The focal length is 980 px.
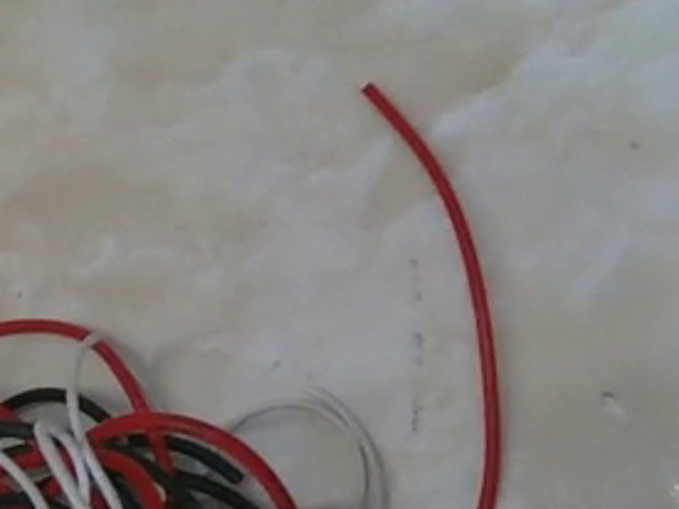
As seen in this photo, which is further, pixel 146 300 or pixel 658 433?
pixel 146 300

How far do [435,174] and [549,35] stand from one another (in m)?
0.040

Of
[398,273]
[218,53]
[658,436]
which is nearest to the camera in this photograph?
[658,436]

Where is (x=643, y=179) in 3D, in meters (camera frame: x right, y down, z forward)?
(0.063, -0.016, 0.205)

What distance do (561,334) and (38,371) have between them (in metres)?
0.121

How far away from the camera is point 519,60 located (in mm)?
217

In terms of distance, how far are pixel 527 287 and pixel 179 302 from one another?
0.258 feet

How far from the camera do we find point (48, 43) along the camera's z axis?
249mm

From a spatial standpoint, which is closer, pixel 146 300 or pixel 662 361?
pixel 662 361

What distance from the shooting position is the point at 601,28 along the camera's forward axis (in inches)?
8.45

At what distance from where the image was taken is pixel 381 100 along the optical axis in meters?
0.222

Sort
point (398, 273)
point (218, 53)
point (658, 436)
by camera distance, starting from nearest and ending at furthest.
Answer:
point (658, 436), point (398, 273), point (218, 53)

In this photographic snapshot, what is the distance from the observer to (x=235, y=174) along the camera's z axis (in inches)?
8.97

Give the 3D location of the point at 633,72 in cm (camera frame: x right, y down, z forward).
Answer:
(6.3, -3.8, 21.1)

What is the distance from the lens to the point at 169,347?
0.726 ft

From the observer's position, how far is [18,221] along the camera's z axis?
0.239 meters

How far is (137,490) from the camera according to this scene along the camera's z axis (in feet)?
0.657

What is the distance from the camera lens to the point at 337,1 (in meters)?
0.232

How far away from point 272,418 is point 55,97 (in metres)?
0.099

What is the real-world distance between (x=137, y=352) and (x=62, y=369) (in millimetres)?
19

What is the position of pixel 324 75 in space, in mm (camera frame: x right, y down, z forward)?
(-3, -41, 228)

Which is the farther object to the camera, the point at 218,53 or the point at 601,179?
the point at 218,53

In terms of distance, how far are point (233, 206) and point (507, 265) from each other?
2.53 inches
